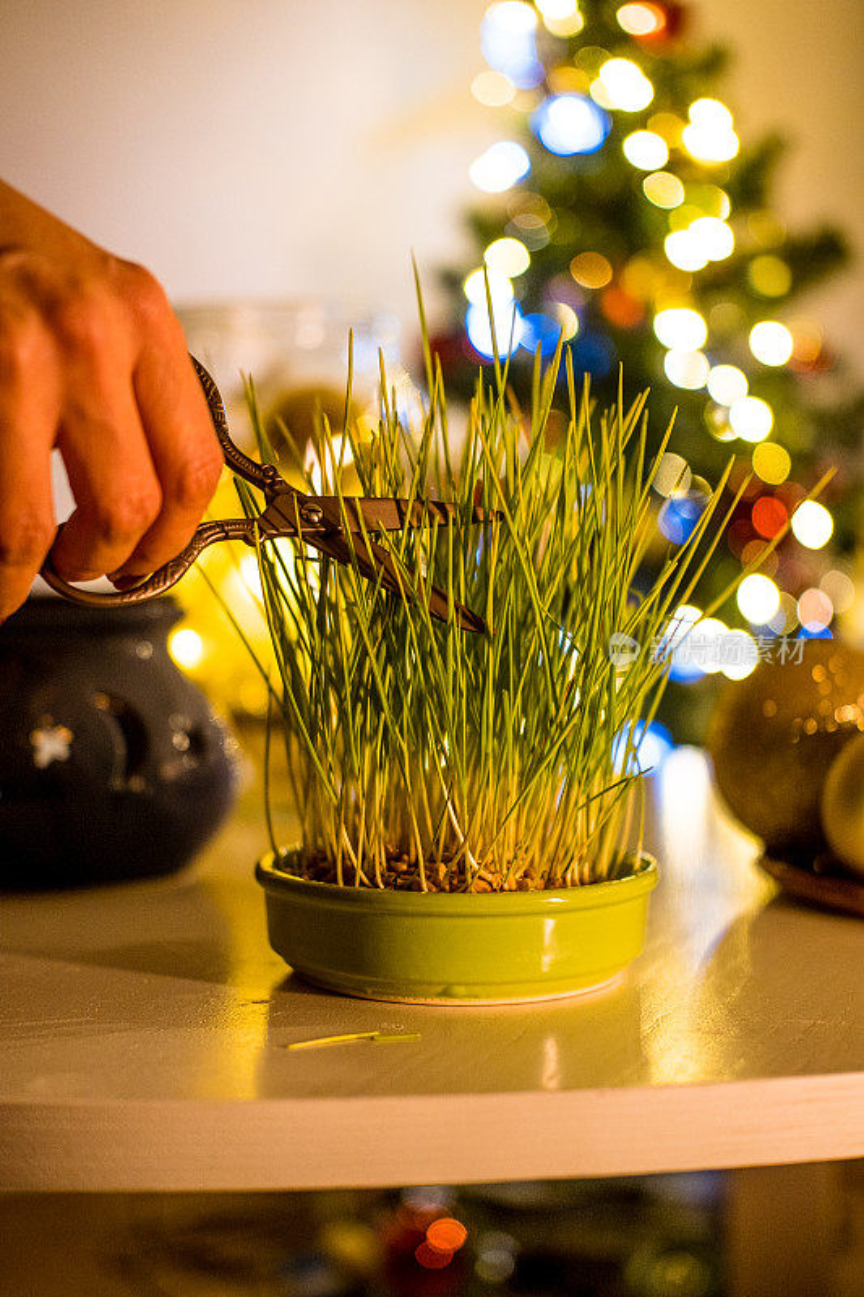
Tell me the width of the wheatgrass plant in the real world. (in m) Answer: Something like 0.156 metres.
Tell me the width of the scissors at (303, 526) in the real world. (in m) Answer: Something like 0.068 metres.
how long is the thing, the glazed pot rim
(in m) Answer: Best guess, 0.143 metres.
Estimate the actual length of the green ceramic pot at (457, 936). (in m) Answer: Somewhere around 0.136 metres.
